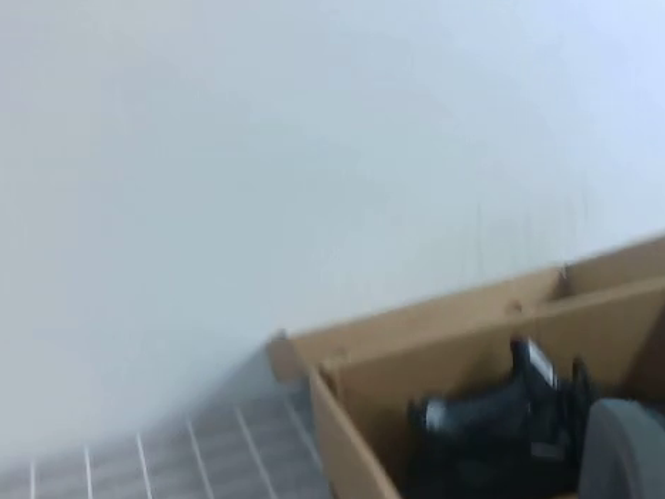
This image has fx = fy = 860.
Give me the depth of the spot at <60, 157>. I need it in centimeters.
Around 72.6 cm.
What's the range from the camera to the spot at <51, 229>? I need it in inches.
The spot at <51, 229> sits about 29.3 in away.
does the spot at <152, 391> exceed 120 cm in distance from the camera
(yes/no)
no
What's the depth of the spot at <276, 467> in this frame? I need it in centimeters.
It's 72.3 cm away.
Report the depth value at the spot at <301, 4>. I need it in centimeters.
Approximately 74.7 cm.
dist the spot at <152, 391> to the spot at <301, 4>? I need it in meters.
Close to 0.382 m.
